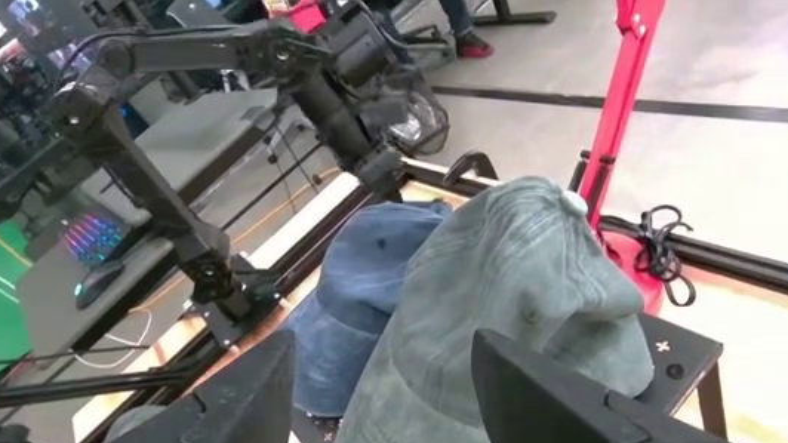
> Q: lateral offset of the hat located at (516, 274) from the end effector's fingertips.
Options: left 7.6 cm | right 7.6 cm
right 7.6 cm
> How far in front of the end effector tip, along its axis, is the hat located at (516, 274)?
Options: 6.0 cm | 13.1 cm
13.1 cm
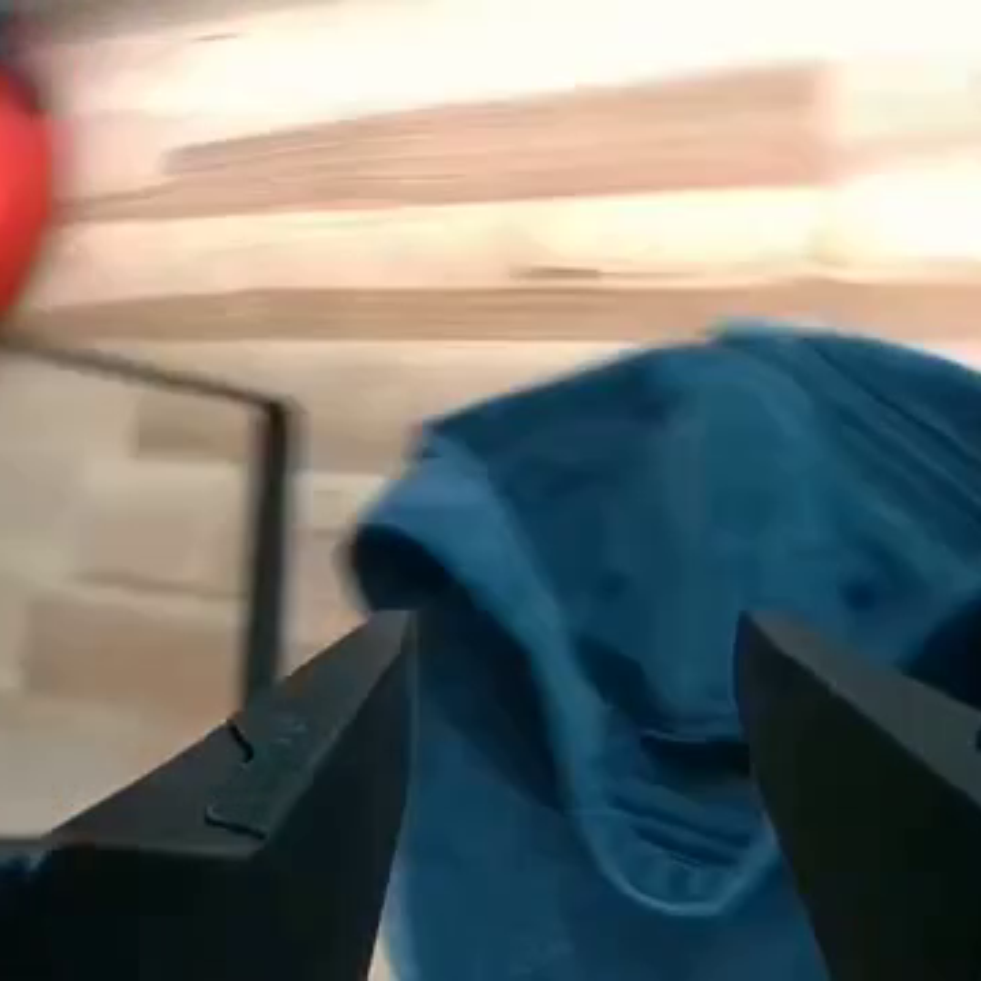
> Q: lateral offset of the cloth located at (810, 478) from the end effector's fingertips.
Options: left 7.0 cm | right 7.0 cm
right 7.0 cm
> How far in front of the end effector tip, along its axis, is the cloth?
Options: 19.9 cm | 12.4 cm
12.4 cm
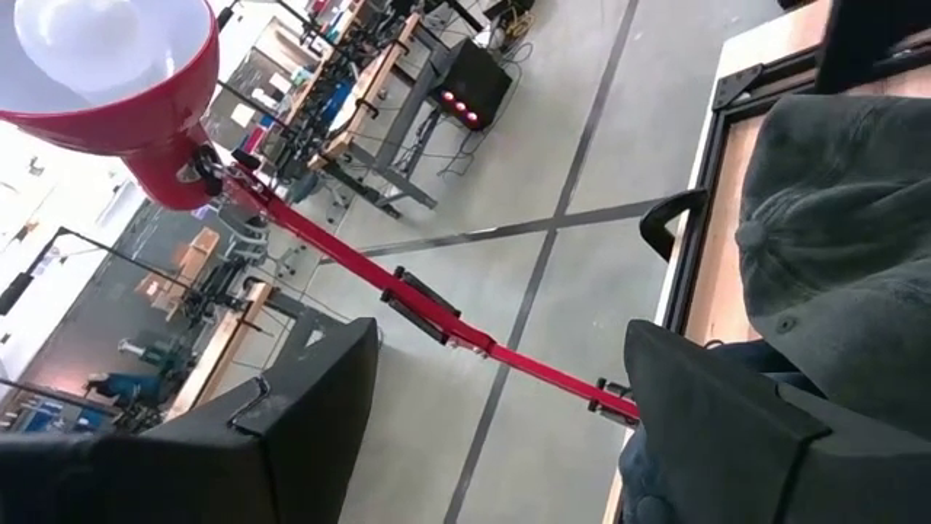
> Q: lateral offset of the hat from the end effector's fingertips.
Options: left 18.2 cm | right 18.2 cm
right 18.2 cm
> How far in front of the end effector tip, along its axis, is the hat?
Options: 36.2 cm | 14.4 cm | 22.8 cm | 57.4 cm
14.4 cm
